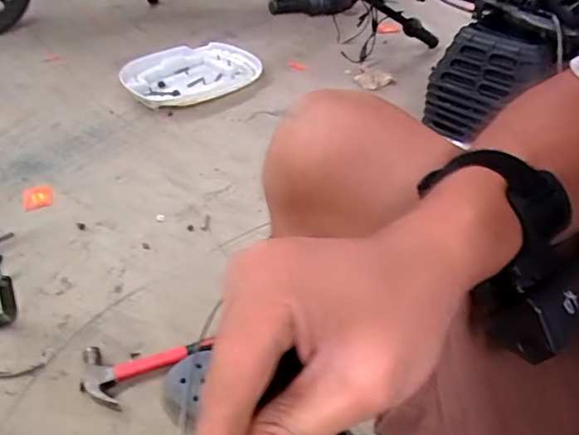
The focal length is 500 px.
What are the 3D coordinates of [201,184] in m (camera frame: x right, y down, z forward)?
(-0.184, -0.068, 1.042)

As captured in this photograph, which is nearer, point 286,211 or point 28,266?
point 286,211

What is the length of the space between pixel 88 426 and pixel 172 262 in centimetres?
29.3

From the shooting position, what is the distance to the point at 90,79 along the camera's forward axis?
4.625 ft

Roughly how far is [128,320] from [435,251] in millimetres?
673

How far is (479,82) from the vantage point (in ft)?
3.427

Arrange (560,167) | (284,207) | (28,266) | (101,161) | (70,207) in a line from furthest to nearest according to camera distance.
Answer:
(101,161) > (70,207) > (28,266) > (284,207) > (560,167)

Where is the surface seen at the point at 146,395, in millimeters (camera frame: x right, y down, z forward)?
(-194, 241, 679)

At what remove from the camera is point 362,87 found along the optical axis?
1.357 metres

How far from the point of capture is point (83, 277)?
843mm

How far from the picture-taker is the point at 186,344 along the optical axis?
2.392 ft

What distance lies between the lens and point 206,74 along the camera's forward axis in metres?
1.379

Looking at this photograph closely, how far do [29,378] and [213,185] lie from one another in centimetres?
48.9

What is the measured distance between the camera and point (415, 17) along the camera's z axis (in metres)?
1.454

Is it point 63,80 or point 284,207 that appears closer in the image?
point 284,207

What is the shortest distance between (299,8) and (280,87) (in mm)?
201

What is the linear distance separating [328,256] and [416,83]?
4.194 ft

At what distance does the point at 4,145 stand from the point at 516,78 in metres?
1.105

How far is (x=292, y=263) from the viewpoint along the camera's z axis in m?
0.167

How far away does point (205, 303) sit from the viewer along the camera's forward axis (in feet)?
2.587

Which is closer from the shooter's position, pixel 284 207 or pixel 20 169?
pixel 284 207

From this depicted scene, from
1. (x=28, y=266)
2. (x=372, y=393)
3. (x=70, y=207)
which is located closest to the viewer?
(x=372, y=393)

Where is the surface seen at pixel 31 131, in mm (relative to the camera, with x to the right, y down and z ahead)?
(-606, -202, 1180)
